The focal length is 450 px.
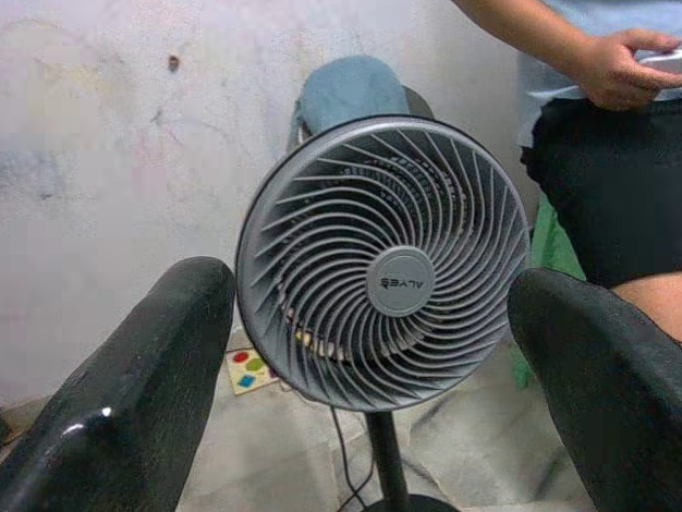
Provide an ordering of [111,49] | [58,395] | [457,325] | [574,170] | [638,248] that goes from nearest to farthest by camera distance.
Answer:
[58,395] → [457,325] → [638,248] → [574,170] → [111,49]

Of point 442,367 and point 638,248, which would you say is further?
point 638,248

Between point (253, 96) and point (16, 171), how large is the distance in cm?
57.8

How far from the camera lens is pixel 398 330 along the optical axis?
392 mm

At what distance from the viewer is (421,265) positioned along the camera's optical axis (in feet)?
1.23

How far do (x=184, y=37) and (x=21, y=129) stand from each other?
42.3cm

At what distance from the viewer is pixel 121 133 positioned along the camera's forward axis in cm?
107.6

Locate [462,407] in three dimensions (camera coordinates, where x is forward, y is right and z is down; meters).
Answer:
(1.064, 0.292, 0.365)

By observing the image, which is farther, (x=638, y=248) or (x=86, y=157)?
(x=86, y=157)

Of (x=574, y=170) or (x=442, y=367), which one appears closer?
(x=442, y=367)

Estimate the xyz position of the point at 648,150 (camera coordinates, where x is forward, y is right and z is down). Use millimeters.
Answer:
(599, 419, -143)

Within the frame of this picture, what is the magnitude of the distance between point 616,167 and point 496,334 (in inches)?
13.92

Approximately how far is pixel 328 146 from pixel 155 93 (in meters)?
0.91

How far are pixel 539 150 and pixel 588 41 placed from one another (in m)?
0.18

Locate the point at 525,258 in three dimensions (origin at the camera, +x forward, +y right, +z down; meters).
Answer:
(0.405, 0.169, 0.002)

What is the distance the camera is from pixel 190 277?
0.09 meters

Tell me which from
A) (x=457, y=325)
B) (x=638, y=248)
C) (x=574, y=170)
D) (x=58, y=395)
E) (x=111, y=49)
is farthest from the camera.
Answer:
(x=111, y=49)

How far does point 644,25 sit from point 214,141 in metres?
0.93

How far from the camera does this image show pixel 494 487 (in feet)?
2.90

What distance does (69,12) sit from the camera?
38.04 inches

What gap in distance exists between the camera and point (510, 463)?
924 mm

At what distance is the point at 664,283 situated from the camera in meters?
0.52

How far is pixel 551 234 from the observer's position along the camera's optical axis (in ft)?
2.85
